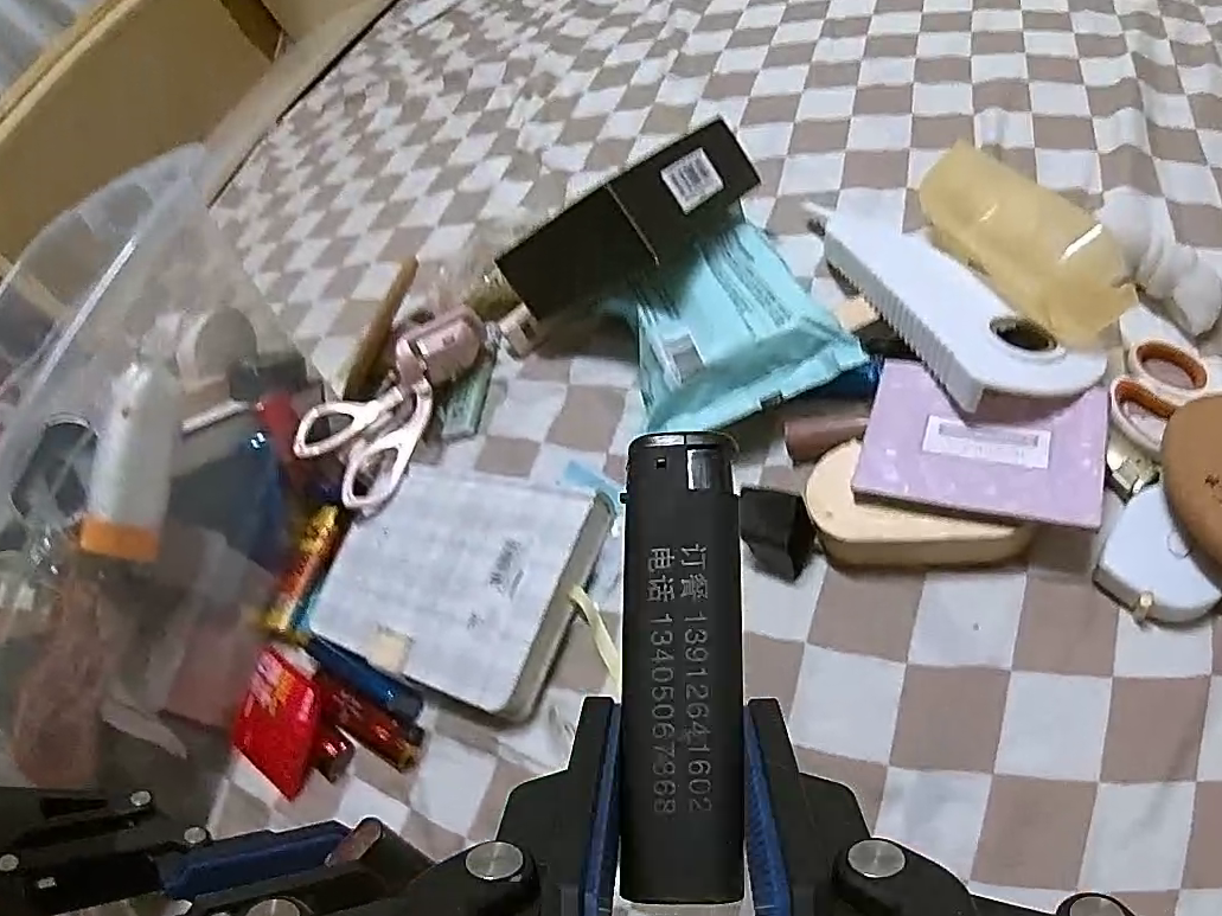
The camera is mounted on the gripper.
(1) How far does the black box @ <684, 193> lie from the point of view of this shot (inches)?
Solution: 12.2 in or so.
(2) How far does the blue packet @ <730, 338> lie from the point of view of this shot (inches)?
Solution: 11.8 in or so.
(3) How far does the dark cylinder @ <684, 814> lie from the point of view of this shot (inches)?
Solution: 4.2 in or so.
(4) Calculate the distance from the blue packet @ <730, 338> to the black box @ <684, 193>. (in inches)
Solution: It's about 3.0 in.
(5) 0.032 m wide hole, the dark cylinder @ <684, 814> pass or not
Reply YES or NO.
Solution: YES
